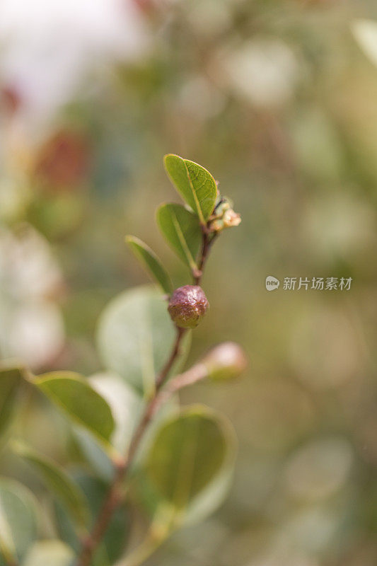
> The pink unripe fruit @ (x=187, y=306) is how far from the camera? [cm] Leave out the unit.
16.3
> Any idea how far the pink unripe fruit @ (x=187, y=306) is from point (x=201, y=218)? [cm] Leave out the unit.
1.6
> Depth to the green leaf @ (x=191, y=462), please. [cm] Leave out the unit.
21.1
> What's farther from the viewpoint: point (x=187, y=306) or point (x=210, y=370)?
point (x=210, y=370)
